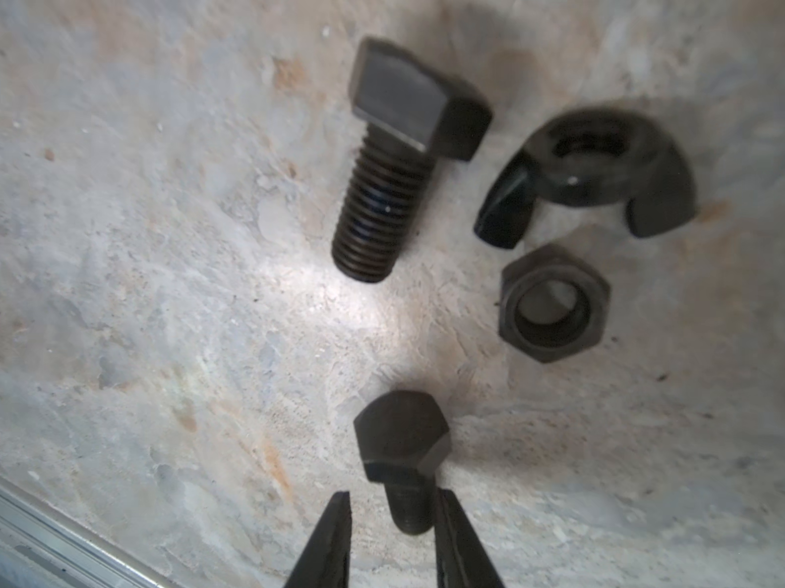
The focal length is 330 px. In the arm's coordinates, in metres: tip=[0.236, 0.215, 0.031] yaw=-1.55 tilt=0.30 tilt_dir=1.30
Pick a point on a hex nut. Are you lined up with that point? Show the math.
Hex nut: pixel (550, 303)
Going straight down, the gripper lands at: (392, 500)
Offset right in the picture ≈ 0.035 m
Offset up in the picture ≈ 0.056 m
Picture right, in the arm's axes = (cos(yaw), sin(yaw)) = (cos(-1.55), sin(-1.55)) = (0.021, -1.000)
Picture up, in the arm's axes = (-sin(yaw), cos(yaw)) = (1.000, 0.021)
Move = offset right · picture right + offset up · picture up = 0.035 · (0.021, -1.000) + 0.056 · (1.000, 0.021) = (0.057, -0.034) m
New position = tip + move = (0.236, 0.215) + (0.057, -0.034) = (0.293, 0.181) m
Length of the move = √(0.057² + (-0.034)²) = 0.066 m
Lined up (within 0.02 m)? 0.066 ≥ 0.02, so no
